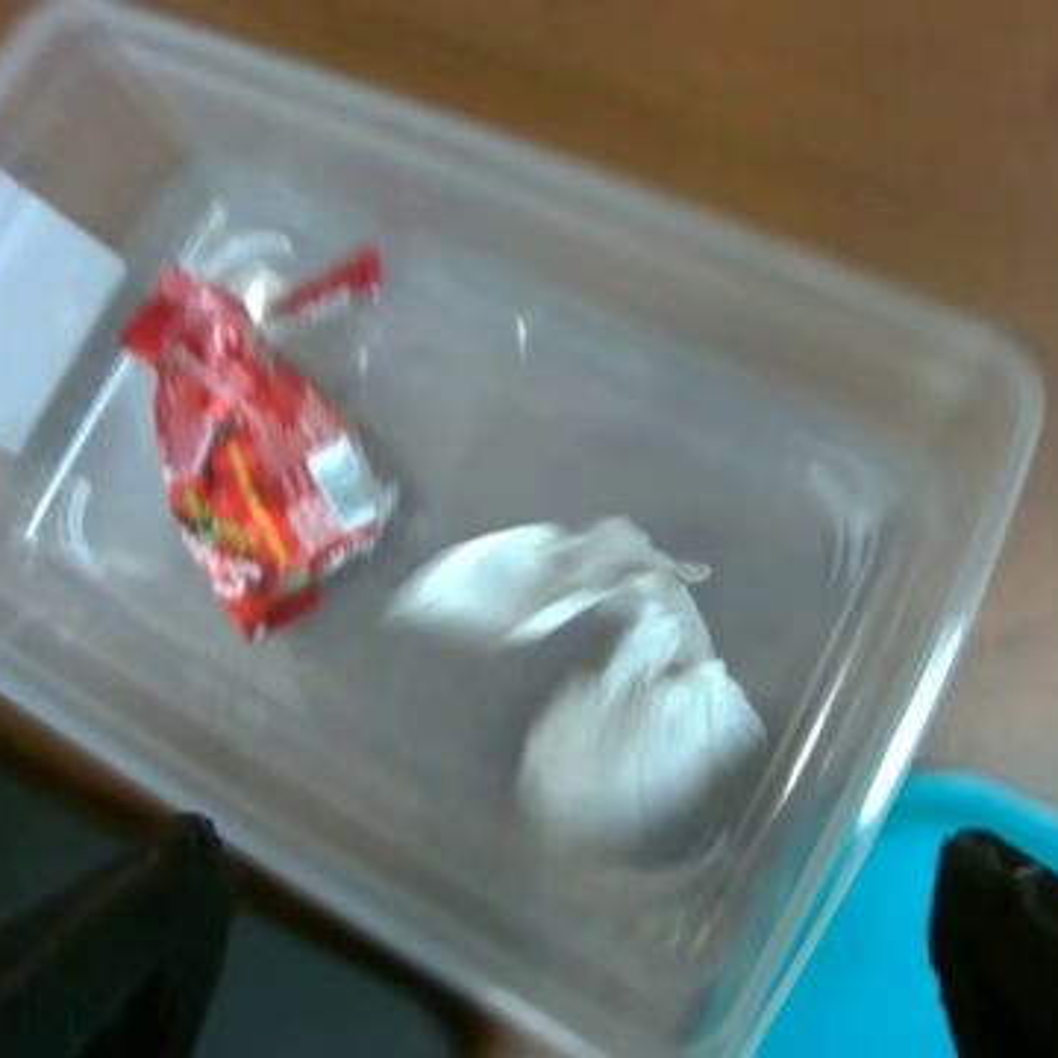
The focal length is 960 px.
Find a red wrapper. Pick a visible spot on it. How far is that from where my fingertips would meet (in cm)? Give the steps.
Where the fingertips would meet: pixel (575, 869), depth ≈ 9.5 cm
Red wrapper: pixel (277, 489), depth ≈ 32.5 cm
Ahead = object depth − fingertip depth = 32.5 − 9.5 = 23.0 cm
Right of the fingertips ≈ -10.4 cm
Down from the fingertips ≈ -4.8 cm
Distance = √(ahead² + right² + down²) = √(23.0² + (-10.4)² + (-4.8)²) = 25.7 cm
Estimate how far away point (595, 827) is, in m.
0.31
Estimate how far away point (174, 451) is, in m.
0.34
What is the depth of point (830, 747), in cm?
30.1
